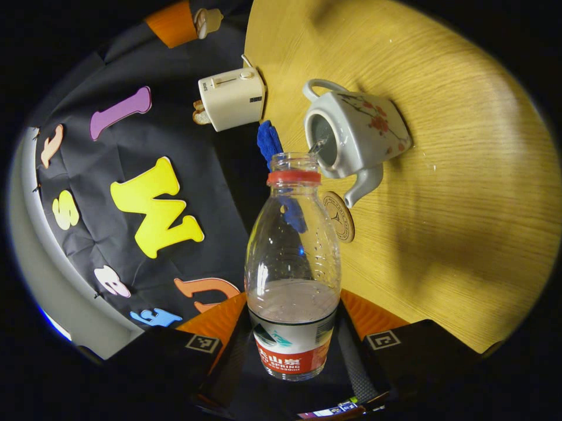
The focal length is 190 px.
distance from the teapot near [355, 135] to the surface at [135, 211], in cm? 70.0 centimetres
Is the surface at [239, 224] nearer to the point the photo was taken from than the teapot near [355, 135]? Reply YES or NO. NO
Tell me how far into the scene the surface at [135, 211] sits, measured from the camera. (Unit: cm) 50.8 centimetres
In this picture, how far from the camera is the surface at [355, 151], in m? 0.091 metres
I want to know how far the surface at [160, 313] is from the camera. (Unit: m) 0.634 metres
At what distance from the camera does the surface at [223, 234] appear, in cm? 58.2 centimetres
